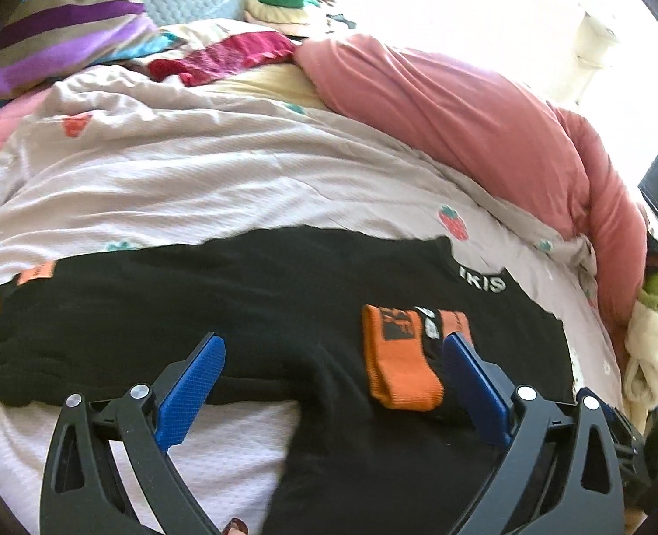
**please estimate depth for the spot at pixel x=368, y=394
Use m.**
I'd estimate 0.167m.

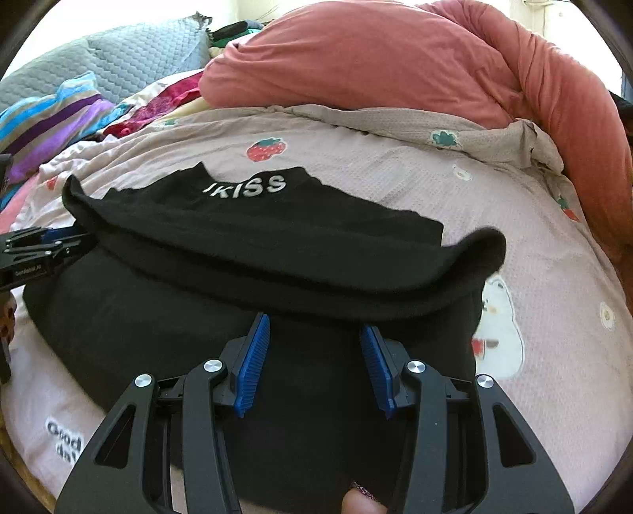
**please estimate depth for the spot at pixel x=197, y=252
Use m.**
I'd estimate 0.148m.

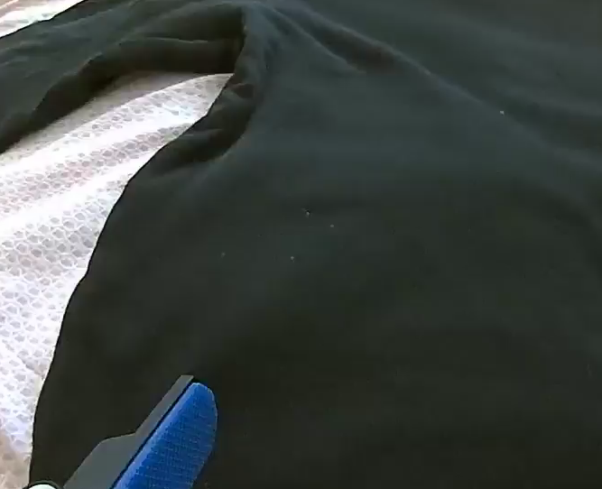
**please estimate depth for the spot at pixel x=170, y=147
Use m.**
I'd estimate 0.197m.

